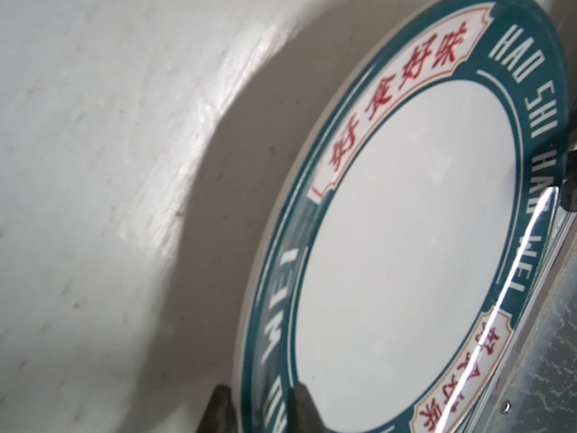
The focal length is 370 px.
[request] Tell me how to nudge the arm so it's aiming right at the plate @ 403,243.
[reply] 2.0in to the right, 0.6in up
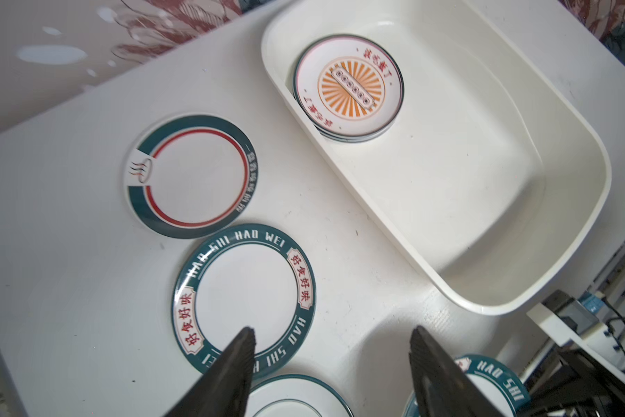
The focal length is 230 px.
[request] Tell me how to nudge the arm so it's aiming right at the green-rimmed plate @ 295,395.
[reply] 1.7in to the left, 9.6in down
